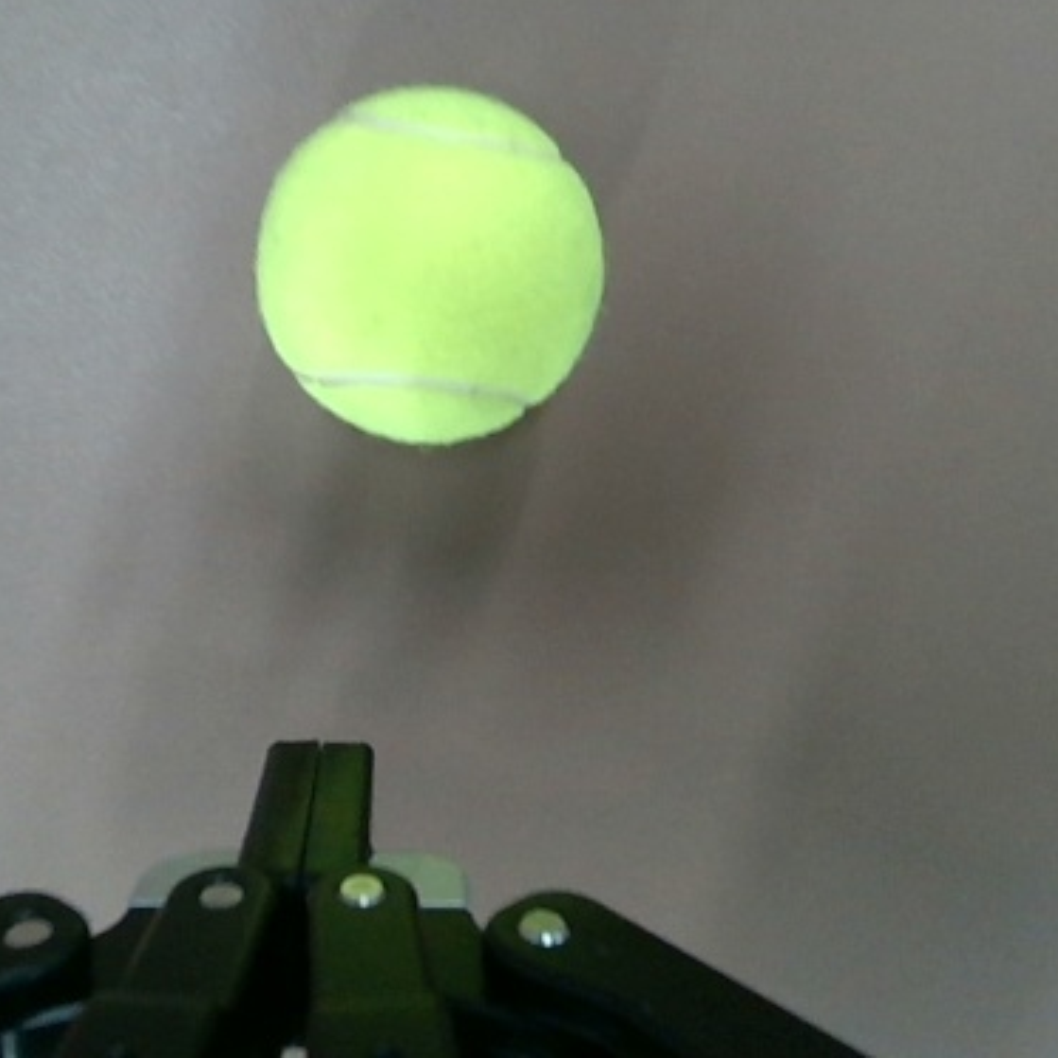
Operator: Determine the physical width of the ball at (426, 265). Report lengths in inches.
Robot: 2.4 inches
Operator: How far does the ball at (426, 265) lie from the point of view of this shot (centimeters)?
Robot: 18.2 centimeters
